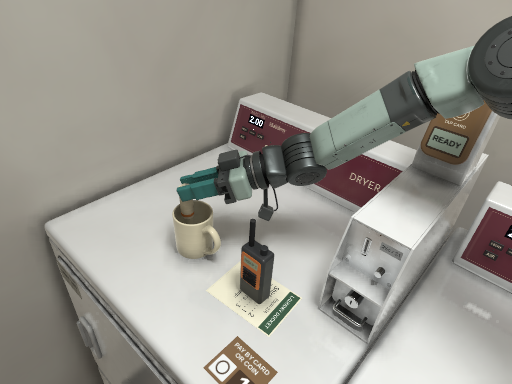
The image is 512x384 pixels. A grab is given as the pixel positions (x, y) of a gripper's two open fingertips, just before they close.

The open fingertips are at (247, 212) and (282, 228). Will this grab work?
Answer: No

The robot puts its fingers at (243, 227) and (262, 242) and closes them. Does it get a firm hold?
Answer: Yes

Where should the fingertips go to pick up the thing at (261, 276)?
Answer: [[243, 228], [279, 248]]

